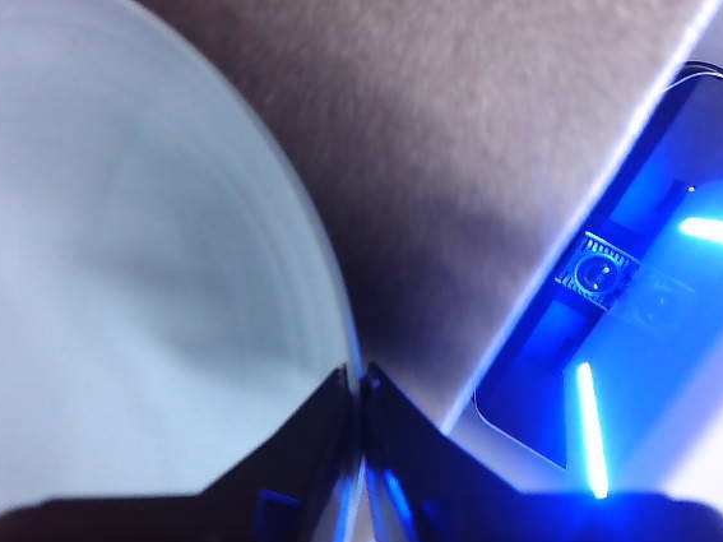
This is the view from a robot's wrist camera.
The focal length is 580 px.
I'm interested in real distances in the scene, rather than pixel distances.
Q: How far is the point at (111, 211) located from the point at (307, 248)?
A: They're about 5.8 centimetres apart.
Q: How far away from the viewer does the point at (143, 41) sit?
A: Approximately 13.6 centimetres.
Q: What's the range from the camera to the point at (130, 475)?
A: Depth: 16.5 centimetres.
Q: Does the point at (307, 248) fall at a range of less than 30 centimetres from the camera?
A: yes
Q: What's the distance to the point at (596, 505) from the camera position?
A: It's roughly 5.7 centimetres from the lens.
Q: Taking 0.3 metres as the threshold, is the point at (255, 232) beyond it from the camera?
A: no
